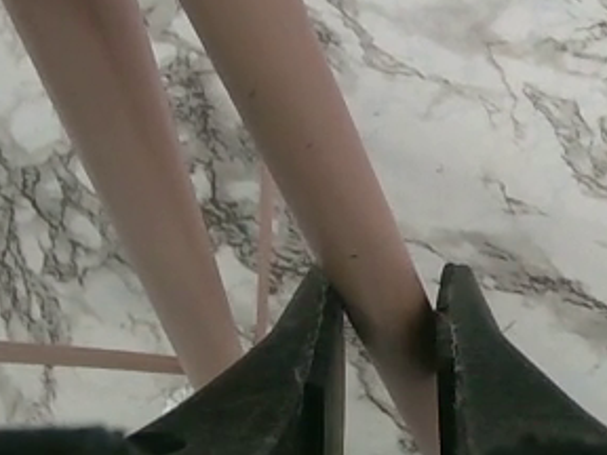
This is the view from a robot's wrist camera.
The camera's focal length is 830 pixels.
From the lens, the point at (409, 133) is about 39.5 cm away.
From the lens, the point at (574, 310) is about 34.3 cm away.
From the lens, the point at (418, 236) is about 36.8 cm away.
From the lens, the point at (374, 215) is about 12.0 cm away.
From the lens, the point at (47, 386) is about 35.7 cm away.
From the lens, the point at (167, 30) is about 44.3 cm away.
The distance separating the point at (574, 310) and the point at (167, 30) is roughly 25.2 cm.
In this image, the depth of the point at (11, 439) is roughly 3.6 cm.
